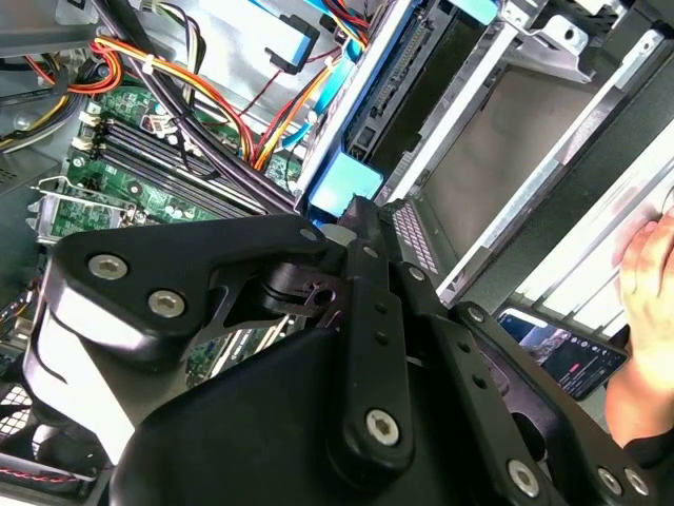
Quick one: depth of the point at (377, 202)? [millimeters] 186
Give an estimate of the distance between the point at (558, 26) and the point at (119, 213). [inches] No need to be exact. 12
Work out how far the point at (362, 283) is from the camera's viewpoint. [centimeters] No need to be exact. 10
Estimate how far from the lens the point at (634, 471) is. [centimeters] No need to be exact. 8
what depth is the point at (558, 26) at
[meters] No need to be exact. 0.15
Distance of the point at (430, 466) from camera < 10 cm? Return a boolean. True
